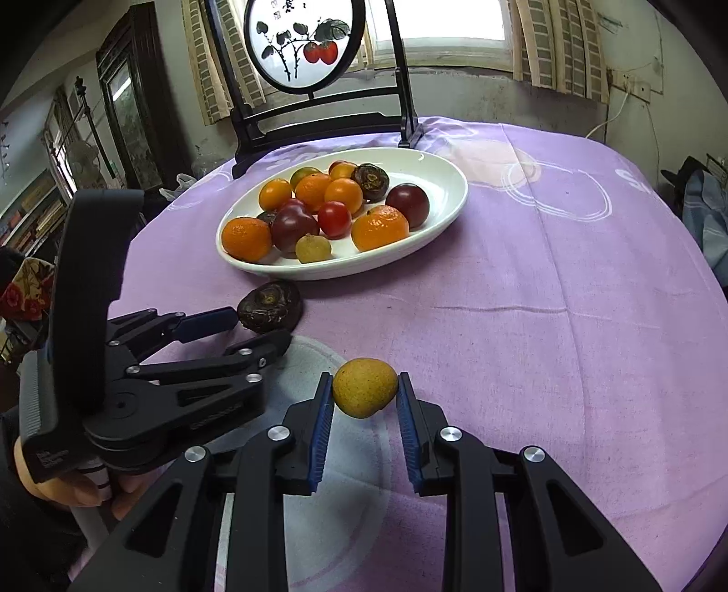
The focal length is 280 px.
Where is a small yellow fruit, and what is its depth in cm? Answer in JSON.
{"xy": [364, 387], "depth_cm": 10.6}
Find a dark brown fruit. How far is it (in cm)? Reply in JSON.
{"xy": [271, 305], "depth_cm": 18.3}
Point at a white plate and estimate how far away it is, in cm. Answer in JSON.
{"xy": [346, 270], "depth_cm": 18.5}
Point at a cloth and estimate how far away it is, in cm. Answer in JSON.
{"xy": [546, 319], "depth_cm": 16.0}
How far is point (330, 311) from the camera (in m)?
0.197
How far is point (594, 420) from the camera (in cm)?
10.9
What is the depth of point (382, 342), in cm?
17.3
